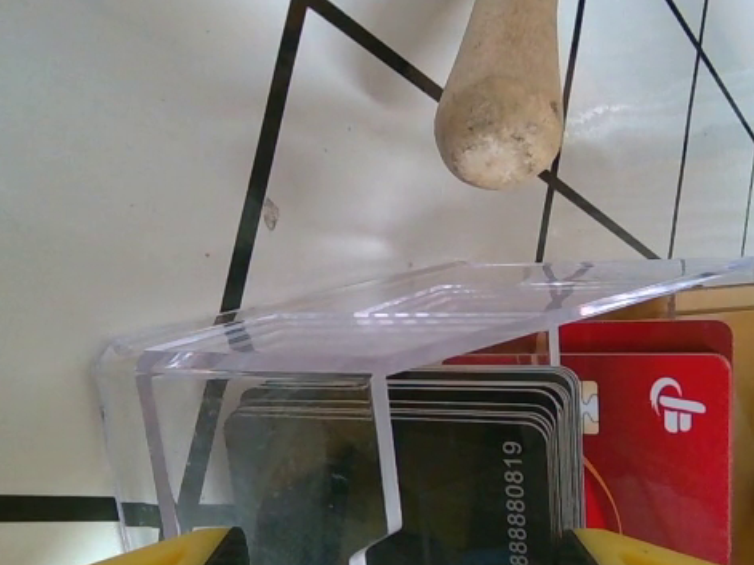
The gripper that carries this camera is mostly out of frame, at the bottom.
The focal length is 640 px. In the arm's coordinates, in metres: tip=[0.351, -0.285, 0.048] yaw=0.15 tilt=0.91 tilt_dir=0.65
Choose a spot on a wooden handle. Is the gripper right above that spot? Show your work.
Wooden handle: pixel (509, 69)
Spot straight below the gripper: (376, 547)
Error right in the picture: about 0.025 m
Error up in the picture: about 0.076 m
Picture right, in the arm's axes = (cos(yaw), sin(yaw)) = (cos(0.15), sin(0.15)) = (0.989, 0.149)
Picture up, in the arm's axes = (-sin(yaw), cos(yaw)) = (-0.149, 0.989)
Move = error right * picture right + error up * picture up = 0.025 * (0.989, 0.149) + 0.076 * (-0.149, 0.989) = (0.013, 0.079) m
New position = tip + move = (0.351, -0.285) + (0.013, 0.079) = (0.364, -0.206) m
Distance to move = sqrt(0.013^2 + 0.079^2) = 0.080 m
Lined up (within 0.02 m)? 0.080 >= 0.02, so no
